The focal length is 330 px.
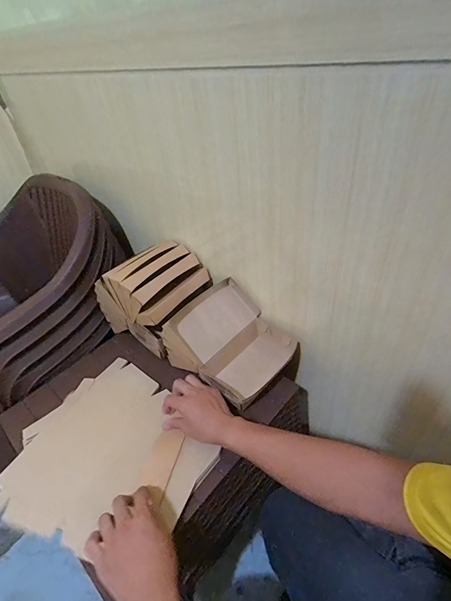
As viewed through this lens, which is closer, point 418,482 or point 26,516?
point 418,482

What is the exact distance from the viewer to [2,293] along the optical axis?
1076mm

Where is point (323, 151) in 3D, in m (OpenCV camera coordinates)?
(0.135, -0.204, 0.453)

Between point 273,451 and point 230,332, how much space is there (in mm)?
289

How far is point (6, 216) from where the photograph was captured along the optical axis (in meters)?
1.014

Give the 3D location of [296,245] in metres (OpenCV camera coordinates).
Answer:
(0.123, -0.096, 0.575)

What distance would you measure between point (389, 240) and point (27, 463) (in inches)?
27.37

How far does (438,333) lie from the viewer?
0.487 m

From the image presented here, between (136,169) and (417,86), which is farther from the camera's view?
(136,169)

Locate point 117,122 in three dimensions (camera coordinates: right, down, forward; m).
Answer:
(-0.235, -0.389, 0.724)

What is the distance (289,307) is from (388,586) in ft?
1.516

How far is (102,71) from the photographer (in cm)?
67.3

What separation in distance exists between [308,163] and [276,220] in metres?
0.117

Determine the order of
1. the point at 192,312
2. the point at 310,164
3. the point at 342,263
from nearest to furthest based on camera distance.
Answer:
the point at 310,164
the point at 342,263
the point at 192,312

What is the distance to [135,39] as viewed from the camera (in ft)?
1.862

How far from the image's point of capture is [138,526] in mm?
433

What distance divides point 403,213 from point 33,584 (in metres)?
1.313

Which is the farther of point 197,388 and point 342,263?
point 197,388

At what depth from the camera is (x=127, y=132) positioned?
2.356 feet

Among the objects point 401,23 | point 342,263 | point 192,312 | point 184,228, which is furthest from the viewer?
point 184,228

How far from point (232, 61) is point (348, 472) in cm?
58.1

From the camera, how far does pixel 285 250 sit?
59.7 cm

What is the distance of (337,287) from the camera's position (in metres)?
0.566
